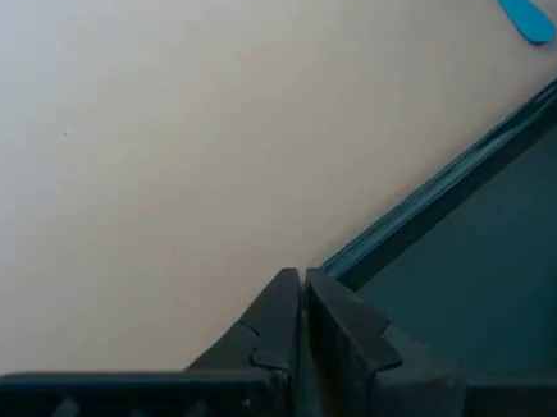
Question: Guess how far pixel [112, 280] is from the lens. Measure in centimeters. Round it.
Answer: From where the picture was taken, pixel [112, 280] is about 20 cm away.

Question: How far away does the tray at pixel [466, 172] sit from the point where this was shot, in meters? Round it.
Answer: The tray at pixel [466, 172] has a depth from the camera of 0.23 m.

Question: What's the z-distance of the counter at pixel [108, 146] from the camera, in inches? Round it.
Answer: From the viewpoint of this photo, the counter at pixel [108, 146] is 9 in away.

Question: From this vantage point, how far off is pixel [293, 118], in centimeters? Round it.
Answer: The camera is separated from pixel [293, 118] by 23 cm.

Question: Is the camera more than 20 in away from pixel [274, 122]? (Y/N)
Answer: N

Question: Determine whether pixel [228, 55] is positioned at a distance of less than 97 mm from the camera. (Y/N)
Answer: N

